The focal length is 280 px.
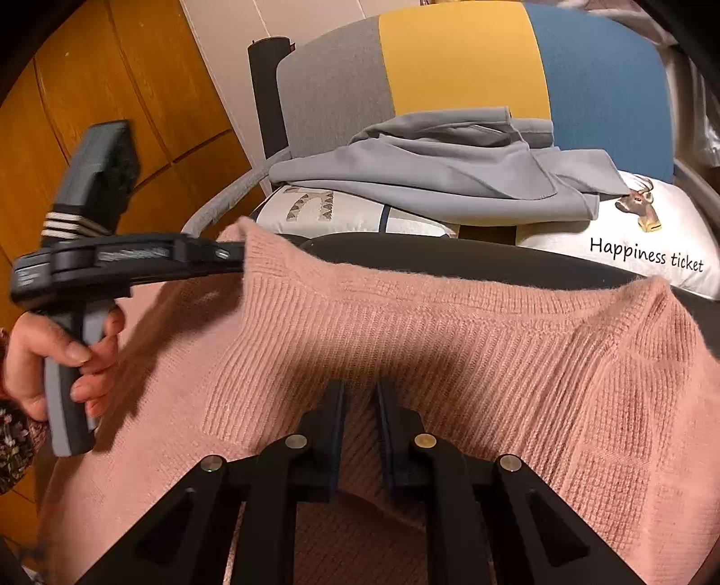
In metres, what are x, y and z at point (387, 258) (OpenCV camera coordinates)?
(0.020, -0.042, 0.198)

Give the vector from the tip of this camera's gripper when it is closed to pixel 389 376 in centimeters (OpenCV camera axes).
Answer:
(1.1, -1.0, -1.2)

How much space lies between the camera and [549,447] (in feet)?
0.25

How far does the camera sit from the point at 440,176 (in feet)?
1.34

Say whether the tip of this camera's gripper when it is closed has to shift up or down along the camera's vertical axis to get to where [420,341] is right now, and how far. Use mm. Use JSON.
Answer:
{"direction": "up", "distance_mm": 25}

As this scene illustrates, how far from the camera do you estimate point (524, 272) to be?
0.523ft

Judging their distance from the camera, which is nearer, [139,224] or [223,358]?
[223,358]

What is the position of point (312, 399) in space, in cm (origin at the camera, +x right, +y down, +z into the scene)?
(-2.1, 3.7, 11.9)

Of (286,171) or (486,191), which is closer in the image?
(486,191)

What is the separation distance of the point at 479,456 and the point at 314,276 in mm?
125

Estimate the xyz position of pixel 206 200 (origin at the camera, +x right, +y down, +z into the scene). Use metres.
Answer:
(-0.706, -0.533, 1.051)

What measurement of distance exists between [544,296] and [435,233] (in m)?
0.33

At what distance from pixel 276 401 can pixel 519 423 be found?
0.344ft

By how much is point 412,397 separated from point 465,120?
1.771 feet

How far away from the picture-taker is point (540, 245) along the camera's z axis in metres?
0.36

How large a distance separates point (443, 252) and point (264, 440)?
0.17 metres

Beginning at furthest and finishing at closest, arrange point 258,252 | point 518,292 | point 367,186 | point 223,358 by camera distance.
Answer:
point 367,186 > point 258,252 > point 223,358 > point 518,292

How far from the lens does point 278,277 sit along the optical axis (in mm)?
159

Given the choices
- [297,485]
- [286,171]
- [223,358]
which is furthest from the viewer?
[286,171]

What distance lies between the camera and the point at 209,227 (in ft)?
1.95

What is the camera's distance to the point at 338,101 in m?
0.59

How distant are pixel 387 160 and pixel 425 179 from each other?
98 mm

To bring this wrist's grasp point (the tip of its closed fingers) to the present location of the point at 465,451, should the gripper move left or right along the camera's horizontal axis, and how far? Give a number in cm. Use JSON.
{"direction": "right", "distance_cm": 3.8}

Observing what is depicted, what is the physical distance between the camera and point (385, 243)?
0.708ft

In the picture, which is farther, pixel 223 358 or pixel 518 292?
pixel 223 358

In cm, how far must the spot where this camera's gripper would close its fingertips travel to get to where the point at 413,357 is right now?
3.1

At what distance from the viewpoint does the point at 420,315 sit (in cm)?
12.6
